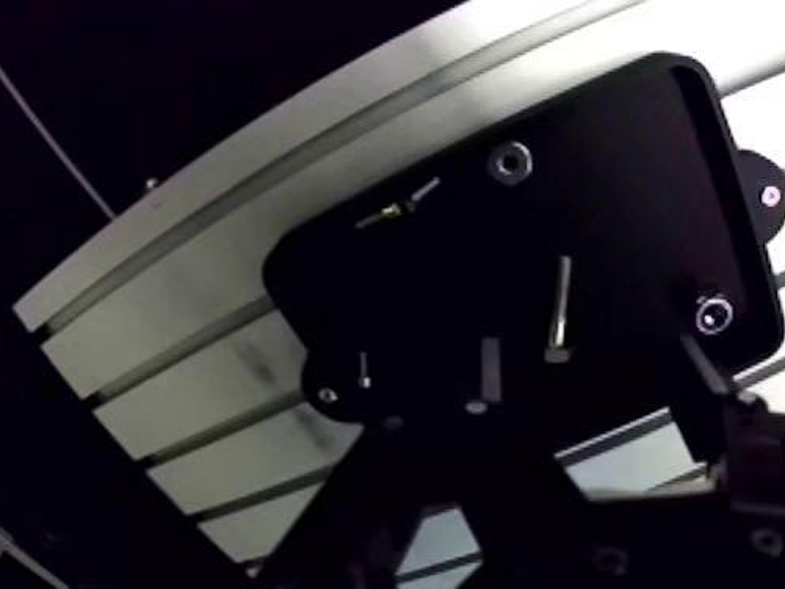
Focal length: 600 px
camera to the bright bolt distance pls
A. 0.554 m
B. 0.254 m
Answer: B. 0.254 m
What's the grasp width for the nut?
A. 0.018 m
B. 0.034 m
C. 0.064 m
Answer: A. 0.018 m
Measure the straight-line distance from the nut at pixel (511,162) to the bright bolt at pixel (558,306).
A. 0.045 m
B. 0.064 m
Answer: B. 0.064 m
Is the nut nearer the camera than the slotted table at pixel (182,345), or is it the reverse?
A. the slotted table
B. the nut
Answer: B. the nut
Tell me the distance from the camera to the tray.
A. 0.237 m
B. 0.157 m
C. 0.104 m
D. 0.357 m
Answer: A. 0.237 m
